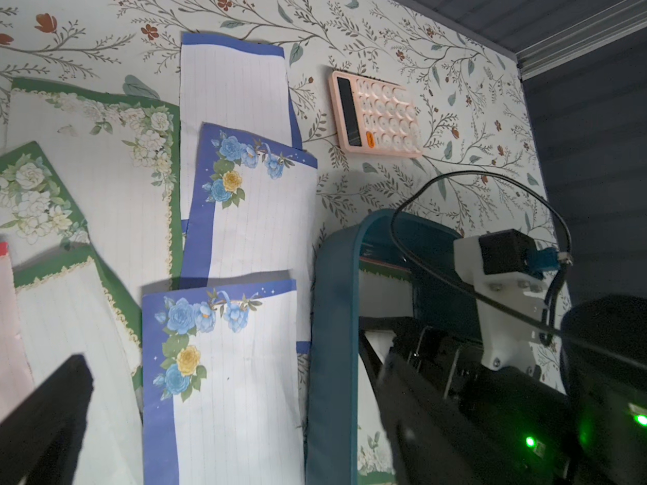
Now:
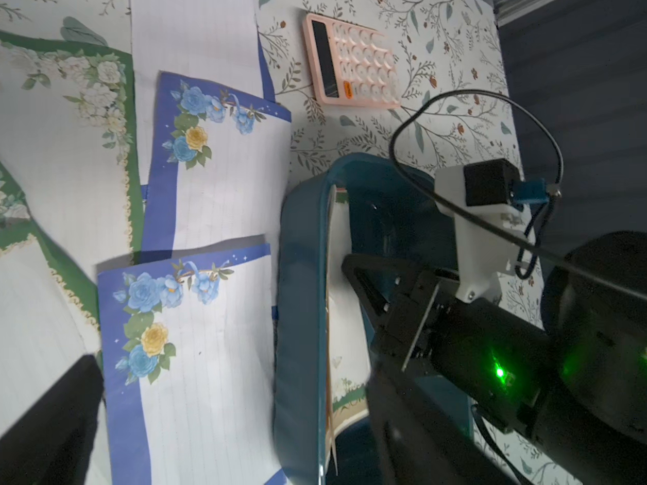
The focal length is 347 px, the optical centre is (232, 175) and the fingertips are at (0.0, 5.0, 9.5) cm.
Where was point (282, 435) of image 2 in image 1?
[315, 476]
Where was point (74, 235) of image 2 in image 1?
[124, 259]
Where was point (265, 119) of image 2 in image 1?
[293, 166]
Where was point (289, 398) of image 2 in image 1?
[322, 440]
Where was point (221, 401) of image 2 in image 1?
[246, 427]
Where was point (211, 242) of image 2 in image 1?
[242, 273]
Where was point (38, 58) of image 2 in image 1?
[104, 109]
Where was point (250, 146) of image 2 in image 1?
[279, 190]
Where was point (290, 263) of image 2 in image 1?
[325, 306]
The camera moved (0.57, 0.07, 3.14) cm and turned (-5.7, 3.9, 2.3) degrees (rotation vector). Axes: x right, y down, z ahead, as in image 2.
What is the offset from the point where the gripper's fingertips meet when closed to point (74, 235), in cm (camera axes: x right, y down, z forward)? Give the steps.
Same point in image 1: (124, 259)
Lens distortion: small
Corrected for the turn = (124, 259) rotated by (5.7, -3.9, -2.3) degrees = (103, 229)
Disparity in x = 103 - 74 = 29 px
Pixels from centre = 103 - 232 = -129 px
Depth = (focal length · move right - pixels from centre · move ahead) / disparity = (347 · 0.57 - (-129) · 3.14) / 29 = (197.79 - (-405.06)) / 29 = 602.85 / 29 = 20.8 cm
Right of the camera ≈ -9.5 cm
Down from the camera ≈ 3.3 cm
Offset = (right, down, depth) - fingertips = (-9.5, 3.3, 20.8) - (0.0, 5.0, 9.5) = (-9.5, -1.7, 11.3) cm
Would closing now pinch that exact spot? no
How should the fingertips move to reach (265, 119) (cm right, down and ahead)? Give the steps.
Same point in image 1: (293, 166)
Lens distortion: small, but non-square pixels can throw off triangulation
Estimated depth ≈ 29.5 cm
Right of the camera ≈ 2.8 cm
Down from the camera ≈ -4.4 cm
Offset = (right, down, depth) - fingertips = (2.8, -4.4, 29.5) - (0.0, 5.0, 9.5) = (2.8, -9.4, 20.0) cm
Would closing now pinch that exact spot? no
